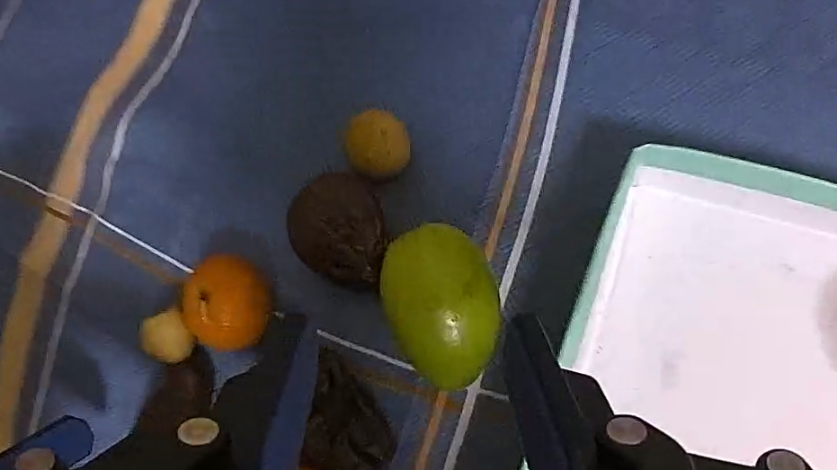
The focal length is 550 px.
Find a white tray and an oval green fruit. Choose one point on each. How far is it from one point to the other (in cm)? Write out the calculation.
White tray: at (724, 288), depth ≈ 16.2 cm
Oval green fruit: at (440, 288), depth ≈ 15.9 cm
Offset across the image ≈ 9.8 cm
Depth offset = 16.2 − 15.9 = 0.3 cm
Straight-line distance = √(offset across the image² + depth offset²) = √(9.8² + 0.3²) = 9.8 cm
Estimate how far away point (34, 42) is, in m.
0.33
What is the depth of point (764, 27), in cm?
18.7
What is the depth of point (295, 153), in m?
0.23
